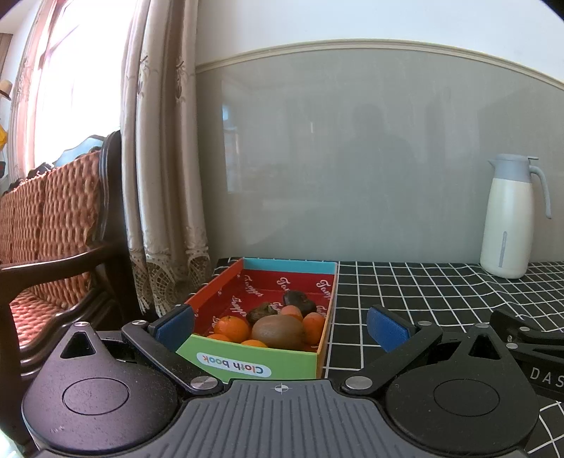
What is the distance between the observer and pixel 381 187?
0.564m

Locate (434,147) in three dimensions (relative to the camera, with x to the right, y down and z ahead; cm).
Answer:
(35.1, -22.6, 50.8)

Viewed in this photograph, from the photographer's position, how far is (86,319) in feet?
1.745

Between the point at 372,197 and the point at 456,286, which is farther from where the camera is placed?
the point at 372,197

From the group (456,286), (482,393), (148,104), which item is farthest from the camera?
(148,104)

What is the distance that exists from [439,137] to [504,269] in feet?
1.088

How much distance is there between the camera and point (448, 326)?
0.310 metres

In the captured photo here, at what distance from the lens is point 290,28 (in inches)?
20.71

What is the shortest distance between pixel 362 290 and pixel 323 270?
8.8cm

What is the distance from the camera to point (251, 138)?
24.26 inches

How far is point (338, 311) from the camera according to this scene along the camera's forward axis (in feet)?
1.254

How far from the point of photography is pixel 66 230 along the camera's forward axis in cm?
63.2

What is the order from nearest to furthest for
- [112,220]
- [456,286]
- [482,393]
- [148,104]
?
[482,393] → [456,286] → [148,104] → [112,220]

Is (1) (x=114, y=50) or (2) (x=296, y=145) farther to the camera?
(1) (x=114, y=50)

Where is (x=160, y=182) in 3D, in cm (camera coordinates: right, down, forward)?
(-29.6, -15.0, 57.9)

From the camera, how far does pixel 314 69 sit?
53.4cm

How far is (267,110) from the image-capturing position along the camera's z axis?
1.930 feet

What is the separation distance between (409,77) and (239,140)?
454mm

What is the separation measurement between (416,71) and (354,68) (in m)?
0.155

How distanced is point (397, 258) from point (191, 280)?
524 millimetres

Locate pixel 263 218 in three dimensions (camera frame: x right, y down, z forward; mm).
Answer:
(-48, -65, 656)

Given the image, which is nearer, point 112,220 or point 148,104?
point 148,104

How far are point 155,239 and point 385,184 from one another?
1.805 ft
